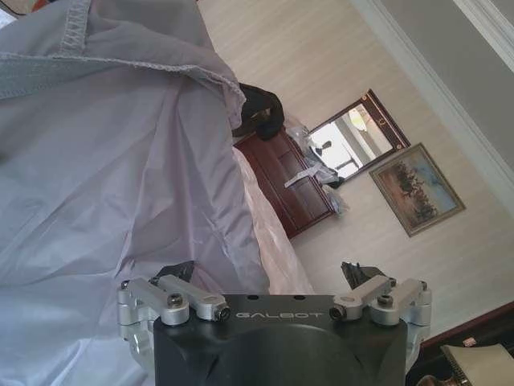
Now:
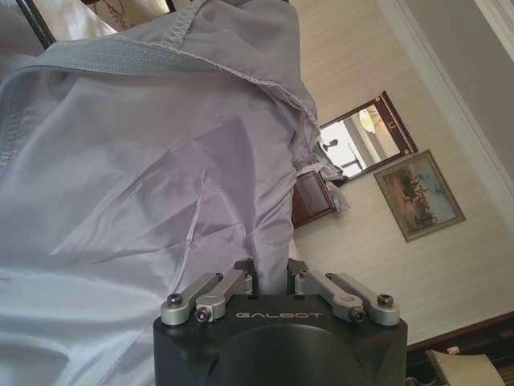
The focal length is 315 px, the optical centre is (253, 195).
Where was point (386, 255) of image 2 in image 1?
[391, 252]
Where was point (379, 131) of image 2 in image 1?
[370, 129]
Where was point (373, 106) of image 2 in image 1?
[361, 105]
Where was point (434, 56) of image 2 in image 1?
[415, 50]
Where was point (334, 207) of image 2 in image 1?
[333, 209]
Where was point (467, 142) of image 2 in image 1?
[458, 131]
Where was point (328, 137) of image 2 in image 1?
[320, 139]
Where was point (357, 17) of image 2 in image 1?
[335, 20]
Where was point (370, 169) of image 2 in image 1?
[365, 167]
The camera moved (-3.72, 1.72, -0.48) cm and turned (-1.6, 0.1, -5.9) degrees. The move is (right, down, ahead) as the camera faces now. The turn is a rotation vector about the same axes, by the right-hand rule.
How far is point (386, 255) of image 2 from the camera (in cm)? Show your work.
Same point in image 1: (391, 252)
Lens distortion: small
With the camera's turn undone = (391, 252) rotated by (1.6, -0.1, 5.9) degrees = (384, 257)
Disparity in x = 384 - 386 = -2 px, too small to triangulate
Depth: about 338.9 cm
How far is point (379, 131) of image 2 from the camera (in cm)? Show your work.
Same point in image 1: (370, 129)
Lens distortion: small
With the camera's turn undone = (370, 129) rotated by (1.6, -0.1, 5.9) degrees = (377, 132)
Disparity in x = 377 - 379 = -2 px, too small to triangulate
Depth: about 344.2 cm
